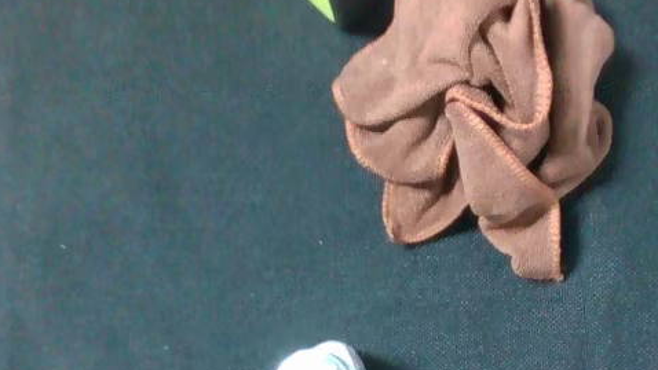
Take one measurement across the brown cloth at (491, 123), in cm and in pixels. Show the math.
True span ≈ 13.2 cm
Opposite edges: (345, 121), (611, 125)
Span in the image = √((611 − 345)² + (125 − 121)²) = 266 px
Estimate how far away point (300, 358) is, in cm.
34.5
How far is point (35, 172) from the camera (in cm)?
45.0
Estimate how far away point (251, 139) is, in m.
0.445
